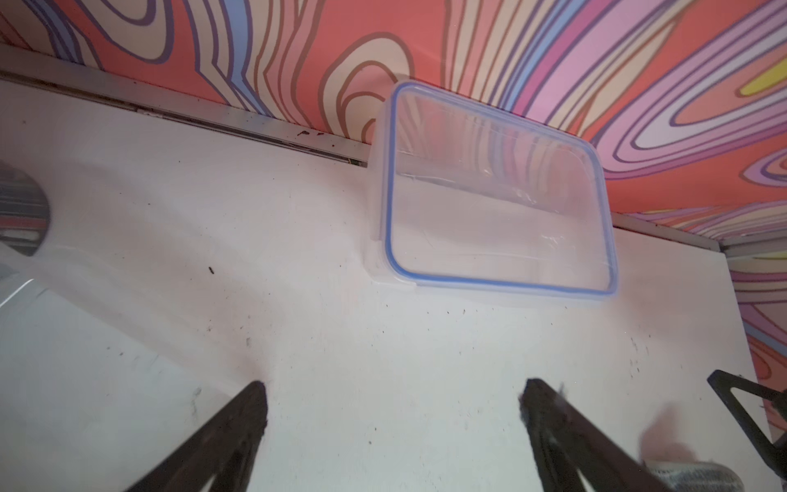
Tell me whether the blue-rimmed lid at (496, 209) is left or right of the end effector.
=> right
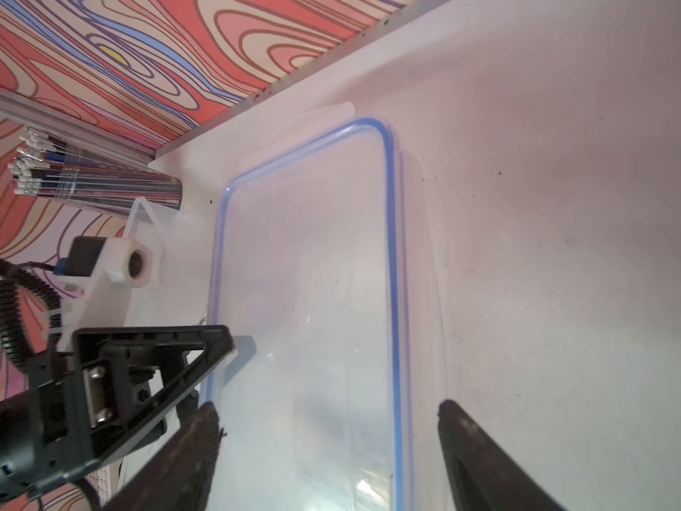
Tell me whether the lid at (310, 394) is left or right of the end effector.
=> left
